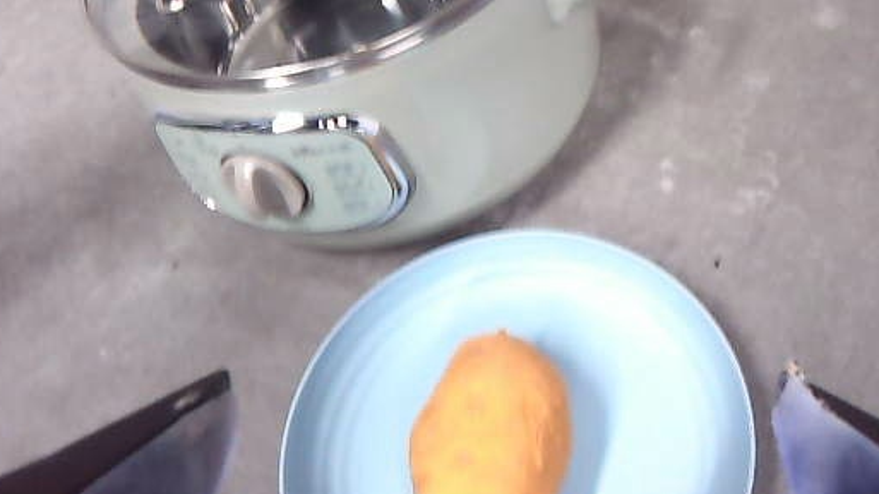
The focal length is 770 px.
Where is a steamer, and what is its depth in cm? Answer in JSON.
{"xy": [463, 91], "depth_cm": 34.3}
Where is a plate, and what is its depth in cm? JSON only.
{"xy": [667, 383], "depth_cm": 34.6}
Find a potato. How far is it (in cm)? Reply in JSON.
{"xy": [490, 441], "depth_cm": 29.4}
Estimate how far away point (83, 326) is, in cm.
44.0
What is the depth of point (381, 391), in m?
0.371
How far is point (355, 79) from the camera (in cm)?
31.8
